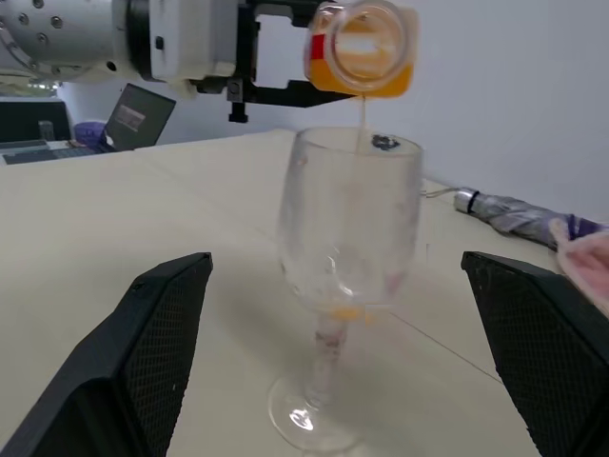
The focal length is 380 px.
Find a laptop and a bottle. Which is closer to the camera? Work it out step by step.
Laptop: pixel (143, 111), depth ≈ 108.6 cm
Bottle: pixel (354, 69), depth ≈ 18.5 cm
Compare the depths: 18.5 < 108.6
Closer to the camera: bottle
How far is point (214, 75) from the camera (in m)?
0.202
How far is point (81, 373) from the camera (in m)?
0.057
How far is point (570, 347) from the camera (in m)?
0.063
